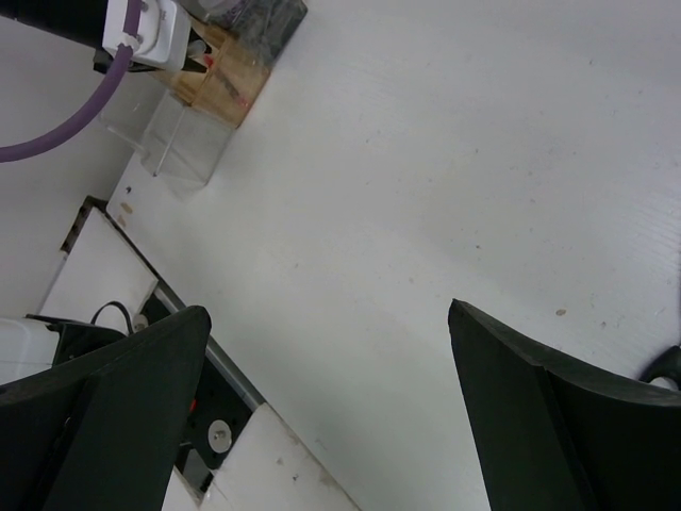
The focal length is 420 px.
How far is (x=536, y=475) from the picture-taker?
0.083m

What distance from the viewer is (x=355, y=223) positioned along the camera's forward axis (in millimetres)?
361

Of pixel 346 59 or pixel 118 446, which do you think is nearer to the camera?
pixel 118 446

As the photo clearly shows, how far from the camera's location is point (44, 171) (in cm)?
53.9

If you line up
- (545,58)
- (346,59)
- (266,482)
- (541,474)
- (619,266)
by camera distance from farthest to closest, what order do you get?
(346,59) > (266,482) > (545,58) > (619,266) > (541,474)

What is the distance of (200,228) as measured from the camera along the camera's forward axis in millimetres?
465

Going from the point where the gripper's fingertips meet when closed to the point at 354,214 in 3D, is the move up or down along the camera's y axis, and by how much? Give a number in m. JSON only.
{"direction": "up", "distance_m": 0.057}

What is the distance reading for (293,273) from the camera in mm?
387

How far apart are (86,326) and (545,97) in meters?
0.386

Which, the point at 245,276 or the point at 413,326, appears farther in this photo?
the point at 245,276

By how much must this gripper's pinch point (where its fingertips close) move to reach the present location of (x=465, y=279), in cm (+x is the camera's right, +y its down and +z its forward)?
(9.4, -0.4, 15.5)

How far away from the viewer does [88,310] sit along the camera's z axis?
54.7 centimetres

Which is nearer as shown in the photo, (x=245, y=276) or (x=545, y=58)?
(x=545, y=58)

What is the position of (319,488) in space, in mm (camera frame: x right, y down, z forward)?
(-18, 185, 336)

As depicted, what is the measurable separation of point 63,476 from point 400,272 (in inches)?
10.94

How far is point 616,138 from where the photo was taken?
0.881ft

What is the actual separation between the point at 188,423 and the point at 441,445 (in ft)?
0.846

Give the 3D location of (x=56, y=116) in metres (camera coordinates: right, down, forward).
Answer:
(-0.355, -0.176, 0.516)

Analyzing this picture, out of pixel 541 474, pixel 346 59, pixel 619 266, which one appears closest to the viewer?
pixel 541 474

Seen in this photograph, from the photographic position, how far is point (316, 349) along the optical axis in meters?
0.360

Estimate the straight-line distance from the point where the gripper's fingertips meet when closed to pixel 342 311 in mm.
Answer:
206

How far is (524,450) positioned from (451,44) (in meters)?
0.336

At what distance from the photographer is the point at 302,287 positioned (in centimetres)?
37.9

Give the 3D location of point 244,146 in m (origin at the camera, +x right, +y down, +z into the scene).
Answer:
(-0.105, -0.120, 0.449)

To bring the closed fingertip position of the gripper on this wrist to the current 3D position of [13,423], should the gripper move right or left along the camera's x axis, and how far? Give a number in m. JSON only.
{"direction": "left", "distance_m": 0.044}

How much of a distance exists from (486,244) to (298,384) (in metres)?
0.196

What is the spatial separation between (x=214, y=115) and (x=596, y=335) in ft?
1.263
